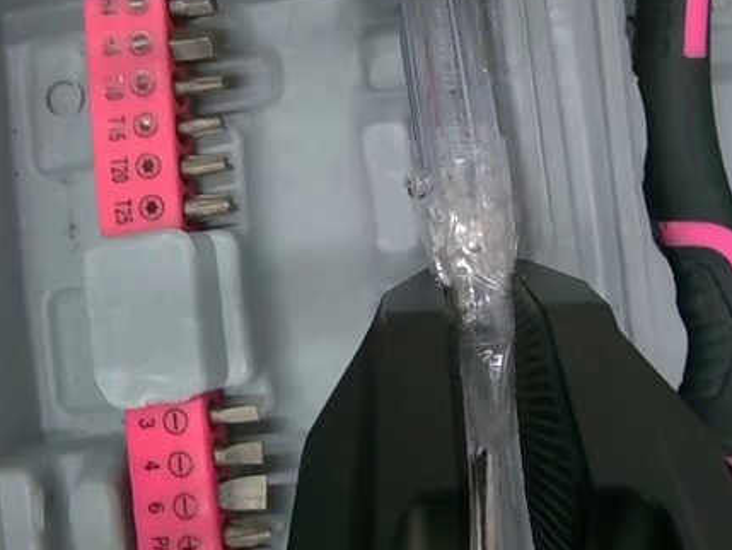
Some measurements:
Let me check the distance from the grey moulded plastic tool case near [306, 33] to pixel [132, 409].
77 mm

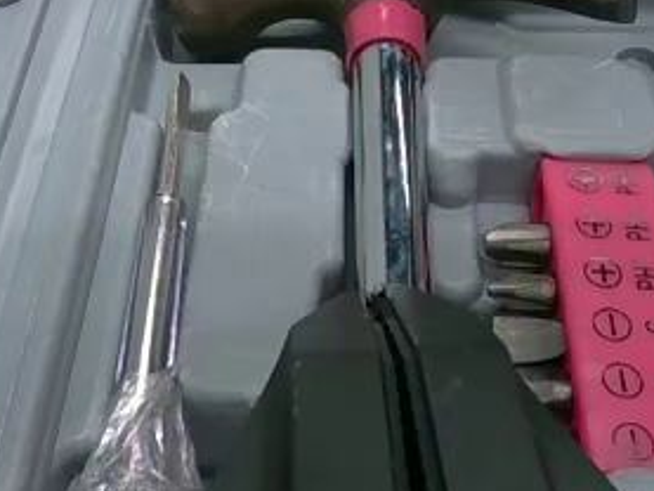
Let me check the distance from pixel [482, 199] to pixel [518, 147].
8 mm

